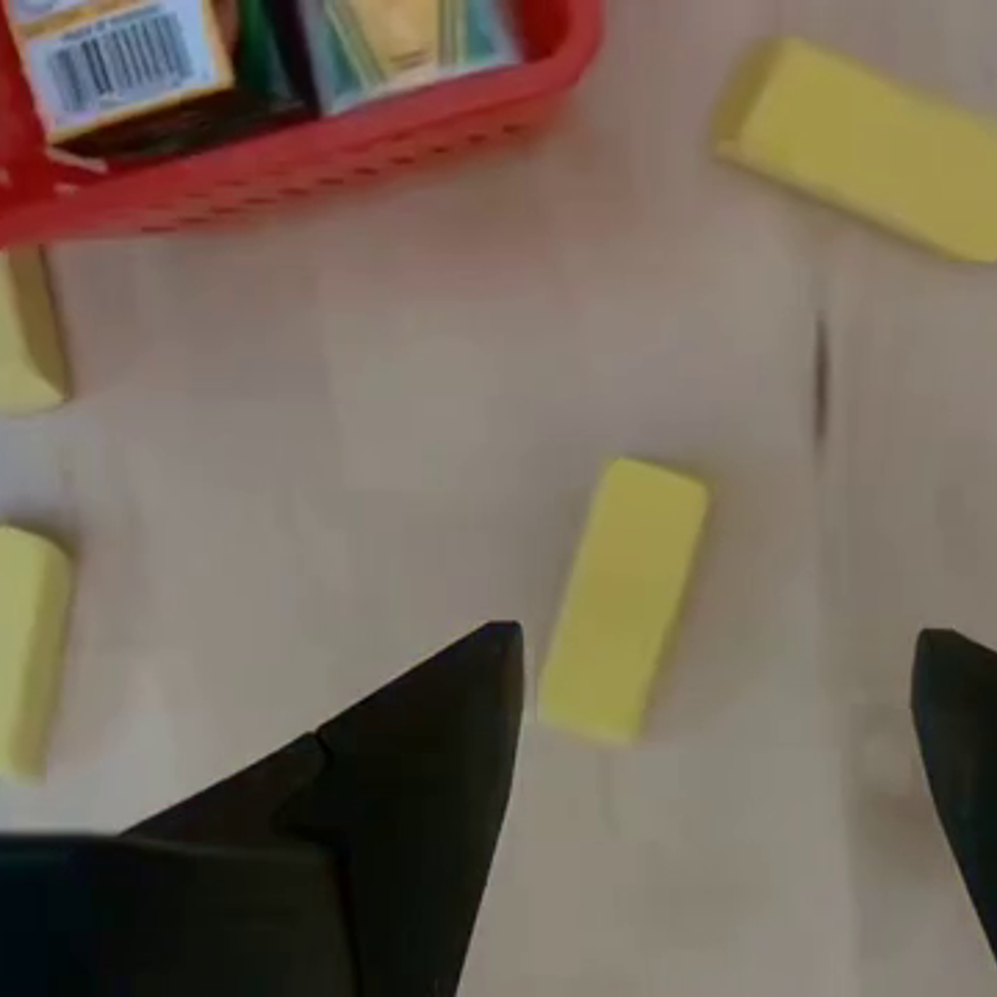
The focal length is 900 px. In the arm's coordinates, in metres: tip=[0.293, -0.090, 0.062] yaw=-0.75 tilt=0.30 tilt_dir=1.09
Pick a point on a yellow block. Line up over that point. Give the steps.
Yellow block: at (624, 599)
Spot straight below the gripper: (712, 581)
Gap right in the image: about -0.017 m
Gap up in the image: about -0.002 m
Image right, in the arm's axes = (cos(yaw), sin(yaw)) = (cos(-0.75), sin(-0.75)) = (0.732, -0.682)
Image up, in the arm's axes = (-sin(yaw), cos(yaw)) = (0.682, 0.732)
Move = gap right * image right + gap up * image up = -0.017 * (0.732, -0.682) + (-0.002) * (0.682, 0.732) = (-0.014, 0.010) m
Goal = tip + move = (0.293, -0.090) + (-0.014, 0.010) = (0.279, -0.080) m
Distance to move = sqrt((-0.014)^2 + 0.010^2) = 0.017 m
Already lined up (within 0.02 m)? 0.017 < 0.02, so yes
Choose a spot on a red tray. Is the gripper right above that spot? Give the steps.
Red tray: at (209, 126)
Spot straight below the gripper: (712, 581)
Gap right in the image: about -0.093 m
Gap up in the image: about 0.088 m
Image right, in the arm's axes = (cos(yaw), sin(yaw)) = (cos(-0.75), sin(-0.75)) = (0.732, -0.682)
Image up, in the arm's axes = (-sin(yaw), cos(yaw)) = (0.682, 0.732)
Move = gap right * image right + gap up * image up = -0.093 * (0.732, -0.682) + 0.088 * (0.682, 0.732) = (-0.008, 0.128) m
Goal = tip + move = (0.293, -0.090) + (-0.008, 0.128) = (0.285, 0.038) m
Distance to move = sqrt((-0.008)^2 + 0.128^2) = 0.128 m
Lined up (within 0.02 m)? 0.128 >= 0.02, so no
